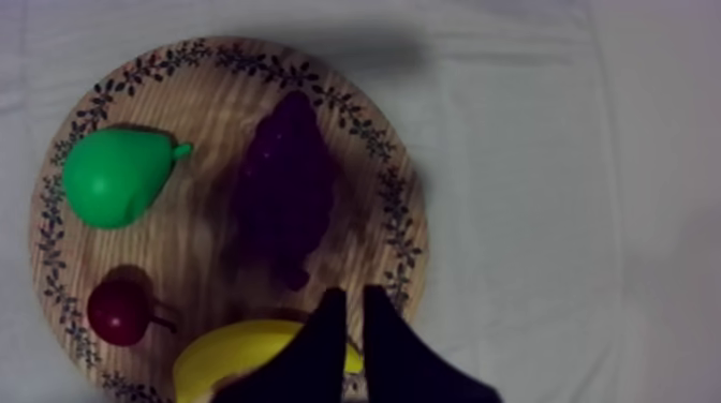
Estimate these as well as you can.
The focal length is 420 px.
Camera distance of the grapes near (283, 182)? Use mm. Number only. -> 248
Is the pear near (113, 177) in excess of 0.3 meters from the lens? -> no
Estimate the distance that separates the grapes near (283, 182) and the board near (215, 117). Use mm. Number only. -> 81
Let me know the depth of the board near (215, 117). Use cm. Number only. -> 27.7
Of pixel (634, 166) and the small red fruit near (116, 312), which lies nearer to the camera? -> small red fruit near (116, 312)
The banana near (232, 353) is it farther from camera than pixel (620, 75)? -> no
